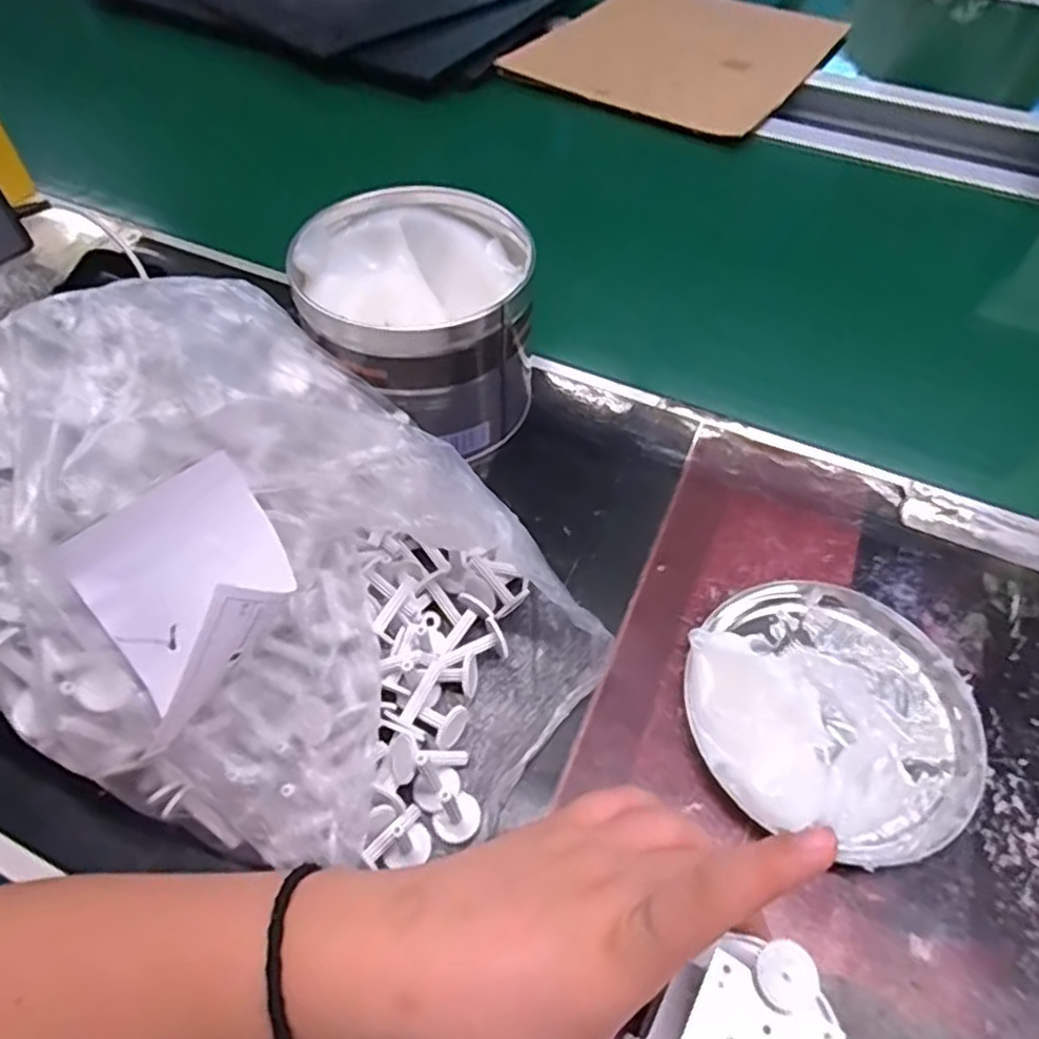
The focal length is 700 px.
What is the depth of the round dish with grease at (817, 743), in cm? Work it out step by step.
Edges: (688, 728), (983, 728)
Real span ≈ 13.3 cm
Span in pixels = 983 − 688 = 295 px
Depth = focal length × real span ÷ span in pixels = 700 × 13.3 ÷ 295 = 31.6 cm
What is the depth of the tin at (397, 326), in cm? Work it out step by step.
Edges: (479, 194), (479, 474)
Real span ≈ 16.2 cm
Span in pixels = 474 − 194 = 280 px
Depth = focal length × real span ÷ span in pixels = 700 × 16.2 ÷ 280 = 40.5 cm
